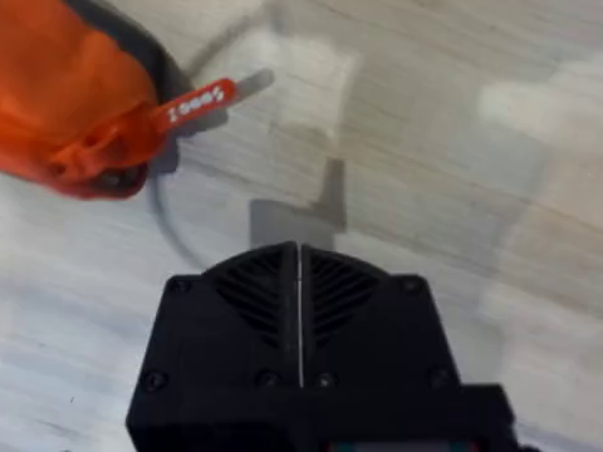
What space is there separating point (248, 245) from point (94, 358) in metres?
0.122

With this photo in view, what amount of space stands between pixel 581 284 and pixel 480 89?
0.118 meters

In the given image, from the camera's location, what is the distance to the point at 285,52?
0.203 metres

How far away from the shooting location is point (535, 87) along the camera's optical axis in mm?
205

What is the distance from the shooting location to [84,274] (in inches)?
9.92

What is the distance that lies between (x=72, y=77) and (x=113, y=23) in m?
0.051

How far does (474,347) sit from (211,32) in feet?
0.699

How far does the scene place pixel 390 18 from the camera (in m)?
0.196

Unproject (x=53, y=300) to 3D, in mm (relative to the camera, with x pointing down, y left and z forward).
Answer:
(43, 141, 259)

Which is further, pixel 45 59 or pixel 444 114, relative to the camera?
pixel 444 114

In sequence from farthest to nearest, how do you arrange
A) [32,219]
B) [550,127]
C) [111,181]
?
[32,219], [550,127], [111,181]

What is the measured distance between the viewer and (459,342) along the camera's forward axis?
0.848 feet

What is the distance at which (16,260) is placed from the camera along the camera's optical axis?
25.1 centimetres

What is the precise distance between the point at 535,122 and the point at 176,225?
0.181 metres

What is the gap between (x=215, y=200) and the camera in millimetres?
232

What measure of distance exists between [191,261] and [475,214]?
148 mm

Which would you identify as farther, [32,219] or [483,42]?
[32,219]

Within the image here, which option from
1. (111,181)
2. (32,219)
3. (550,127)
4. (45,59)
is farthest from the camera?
(32,219)

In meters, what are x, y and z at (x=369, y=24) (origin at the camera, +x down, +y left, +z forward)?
(-0.087, -0.029, 0.197)

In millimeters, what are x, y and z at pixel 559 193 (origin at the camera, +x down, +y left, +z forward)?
(-16, -124, 224)

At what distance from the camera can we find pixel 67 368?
0.277m

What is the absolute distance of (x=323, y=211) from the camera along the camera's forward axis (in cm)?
23.2
